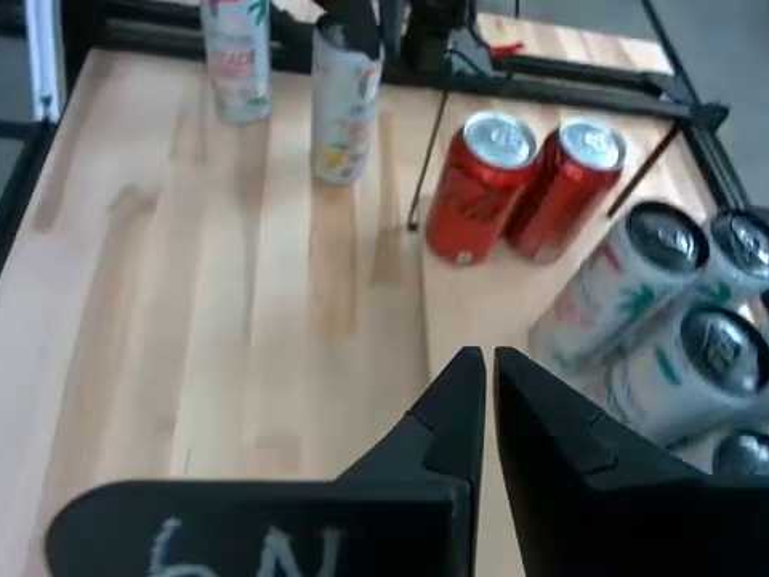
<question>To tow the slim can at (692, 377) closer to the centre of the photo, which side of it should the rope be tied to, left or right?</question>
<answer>left</answer>
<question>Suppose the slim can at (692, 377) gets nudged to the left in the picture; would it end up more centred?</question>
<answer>yes</answer>
